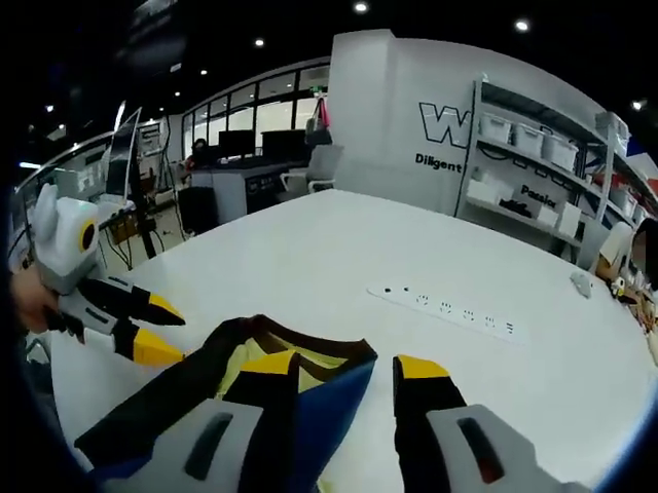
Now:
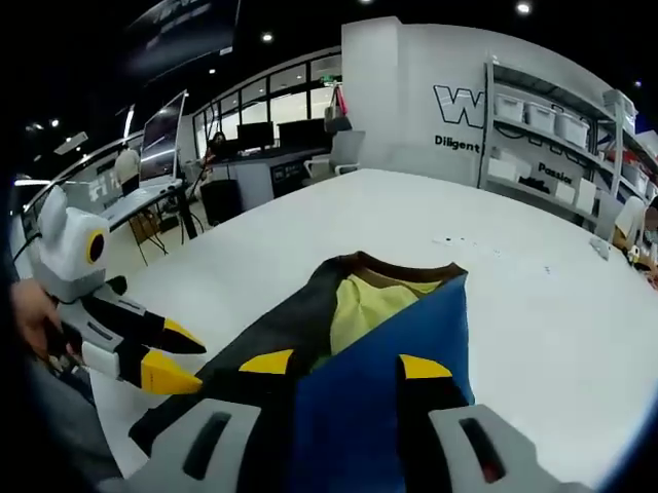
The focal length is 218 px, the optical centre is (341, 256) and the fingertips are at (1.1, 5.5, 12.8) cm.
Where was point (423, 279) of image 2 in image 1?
[329, 352]
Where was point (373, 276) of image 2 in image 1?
[272, 341]
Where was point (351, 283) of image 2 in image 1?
[245, 350]
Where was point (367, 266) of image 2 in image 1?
[269, 330]
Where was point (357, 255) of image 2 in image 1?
[254, 318]
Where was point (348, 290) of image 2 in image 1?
[239, 357]
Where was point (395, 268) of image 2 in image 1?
[299, 335]
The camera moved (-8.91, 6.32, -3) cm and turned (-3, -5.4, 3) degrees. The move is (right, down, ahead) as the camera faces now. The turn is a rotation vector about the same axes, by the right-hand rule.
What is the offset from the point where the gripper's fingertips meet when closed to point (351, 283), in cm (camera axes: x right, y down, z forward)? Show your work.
In image 1: (245, 350)
Lens distortion: too large to triangulate
Depth ≈ 24.5 cm
Right of the camera = (x - centre x) · depth / focal length = (351 - 341) · 24.5 / 218 = 1.1 cm
Down from the camera = (y - centre y) · depth / focal length = (283 - 256) · 24.5 / 218 = 3.0 cm
Offset = (right, down, depth) - fingertips = (1.1, 3.0, 24.5) - (1.1, 5.5, 12.8) = (0.0, -2.5, 11.7) cm
Between the fingers? no
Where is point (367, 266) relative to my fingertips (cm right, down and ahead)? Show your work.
In image 1: (269, 330)
Lens distortion: too large to triangulate
Depth ≈ 26.7 cm
Right of the camera = (x - centre x) · depth / focal length = (367 - 341) · 26.7 / 218 = 3.2 cm
Down from the camera = (y - centre y) · depth / focal length = (266 - 256) · 26.7 / 218 = 1.2 cm
Offset = (right, down, depth) - fingertips = (3.2, 1.2, 26.7) - (1.1, 5.5, 12.8) = (2.1, -4.3, 13.9) cm
Between the fingers? no
